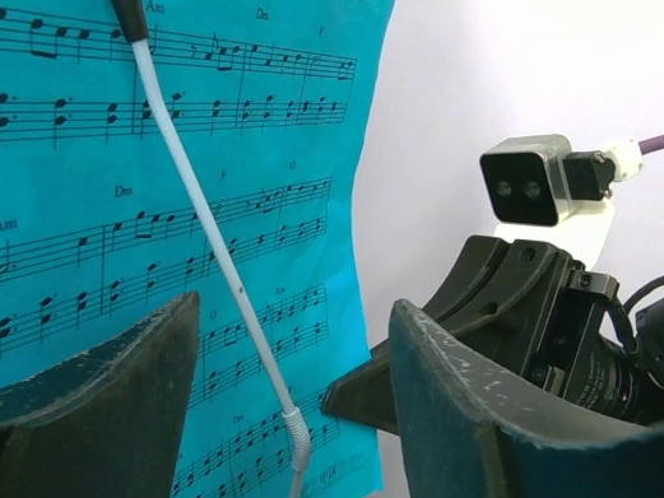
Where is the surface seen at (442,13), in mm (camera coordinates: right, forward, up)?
(120, 596, 256)

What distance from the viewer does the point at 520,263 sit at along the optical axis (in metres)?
0.250

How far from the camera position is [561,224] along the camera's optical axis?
0.909ft

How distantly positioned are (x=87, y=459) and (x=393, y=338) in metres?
0.082

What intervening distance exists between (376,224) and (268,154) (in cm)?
53.7

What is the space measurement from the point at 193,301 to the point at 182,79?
5.5 cm

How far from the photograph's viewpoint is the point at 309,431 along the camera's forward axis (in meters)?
0.208

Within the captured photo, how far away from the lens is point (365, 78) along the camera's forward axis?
0.188 metres

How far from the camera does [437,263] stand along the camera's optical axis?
2.192ft

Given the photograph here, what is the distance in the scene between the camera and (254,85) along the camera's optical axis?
149 millimetres

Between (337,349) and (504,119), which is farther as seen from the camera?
(504,119)

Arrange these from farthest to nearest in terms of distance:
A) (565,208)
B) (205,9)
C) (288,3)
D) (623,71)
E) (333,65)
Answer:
(623,71)
(565,208)
(333,65)
(288,3)
(205,9)

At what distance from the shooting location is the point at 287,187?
0.575 ft

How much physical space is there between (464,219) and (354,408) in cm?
46.1

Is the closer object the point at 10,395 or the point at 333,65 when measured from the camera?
the point at 10,395

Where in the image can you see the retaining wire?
[199,205]

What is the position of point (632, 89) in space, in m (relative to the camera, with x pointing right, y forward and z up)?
(0.292, 0.537, 0.155)

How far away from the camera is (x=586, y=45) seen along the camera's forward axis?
54.5cm
